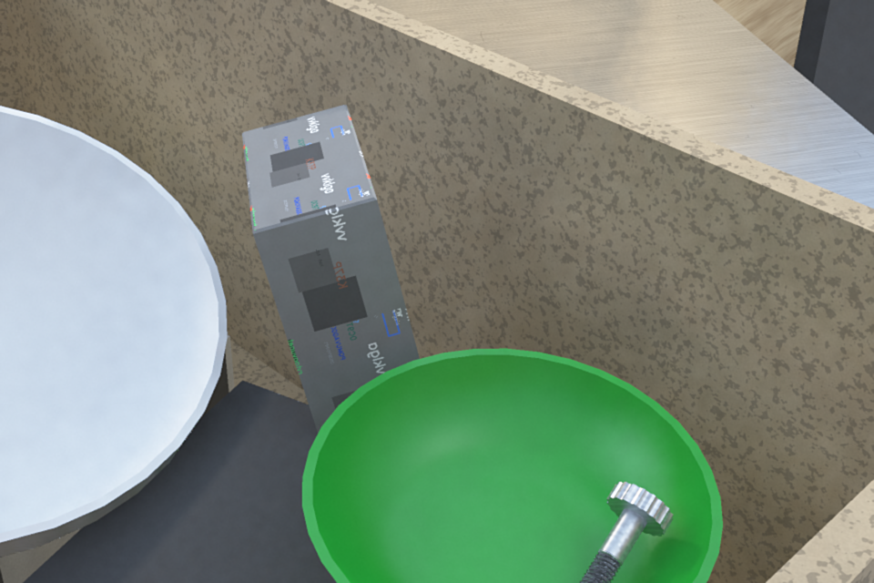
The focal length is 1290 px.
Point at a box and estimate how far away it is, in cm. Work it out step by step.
Pixel: (326, 255)
Endpoints: (270, 286), (389, 248)
Span in pixels = sqrt((389 - 270)^2 + (286 - 248)^2) = 125 px
Actual span ≈ 4.0 cm
Depth = focal length * actual span / span in pixels = 1290 * 4.0 / 125 = 41.3 cm
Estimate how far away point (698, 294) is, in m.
0.439
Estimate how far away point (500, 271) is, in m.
0.510
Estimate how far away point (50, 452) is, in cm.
47.5
